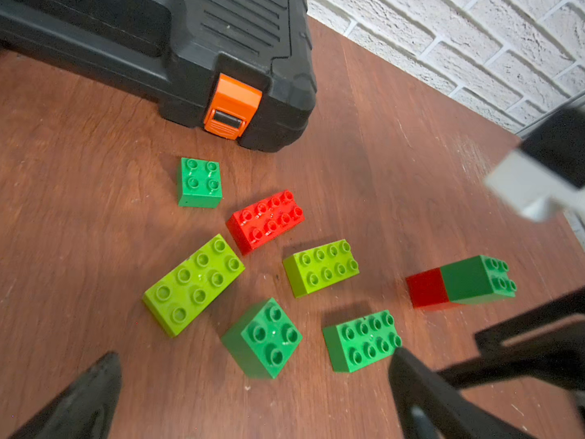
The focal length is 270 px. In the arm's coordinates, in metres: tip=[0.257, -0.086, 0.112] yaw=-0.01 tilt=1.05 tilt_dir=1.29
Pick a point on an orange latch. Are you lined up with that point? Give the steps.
Orange latch: at (235, 102)
Going straight down, the gripper lands at: (188, 364)
Gap right in the picture: about 0.003 m
Gap up in the picture: about 0.171 m
Picture right, in the arm's axes = (cos(yaw), sin(yaw)) = (cos(-0.01), sin(-0.01)) = (1.000, -0.010)
Picture up, in the arm's axes = (-sin(yaw), cos(yaw)) = (0.010, 1.000)
Move = gap right * picture right + gap up * picture up = 0.003 * (1.000, -0.010) + 0.171 * (0.010, 1.000) = (0.005, 0.171) m
New position = tip + move = (0.257, -0.086) + (0.005, 0.171) = (0.262, 0.085) m
Distance to move = sqrt(0.005^2 + 0.171^2) = 0.171 m
Lined up (within 0.02 m)? 0.171 >= 0.02, so no
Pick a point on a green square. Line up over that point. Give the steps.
Green square: at (200, 190)
Going straight down, the gripper lands at: (188, 364)
Gap right in the picture: about -0.009 m (measured parallel to the ground, though from here the point appears right of the landing spot)
Gap up in the picture: about 0.111 m
Picture right, in the arm's axes = (cos(yaw), sin(yaw)) = (cos(-0.01), sin(-0.01)) = (1.000, -0.010)
Picture up, in the arm's axes = (-sin(yaw), cos(yaw)) = (0.010, 1.000)
Move = gap right * picture right + gap up * picture up = -0.009 * (1.000, -0.010) + 0.111 * (0.010, 1.000) = (-0.008, 0.111) m
New position = tip + move = (0.257, -0.086) + (-0.008, 0.111) = (0.249, 0.025) m
Distance to move = sqrt((-0.008)^2 + 0.111^2) = 0.111 m
Lined up to begin with (within 0.02 m)? 0.111 >= 0.02, so no
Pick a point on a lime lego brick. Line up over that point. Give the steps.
Lime lego brick: at (186, 290)
Going straight down, the gripper lands at: (188, 364)
Gap right in the picture: about -0.010 m
Gap up in the picture: about 0.039 m
Picture right, in the arm's axes = (cos(yaw), sin(yaw)) = (cos(-0.01), sin(-0.01)) = (1.000, -0.010)
Picture up, in the arm's axes = (-sin(yaw), cos(yaw)) = (0.010, 1.000)
Move = gap right * picture right + gap up * picture up = -0.010 * (1.000, -0.010) + 0.039 * (0.010, 1.000) = (-0.010, 0.039) m
New position = tip + move = (0.257, -0.086) + (-0.010, 0.039) = (0.247, -0.047) m
Distance to move = sqrt((-0.010)^2 + 0.039^2) = 0.040 m
Lined up to begin with (within 0.02 m)? 0.040 >= 0.02, so no
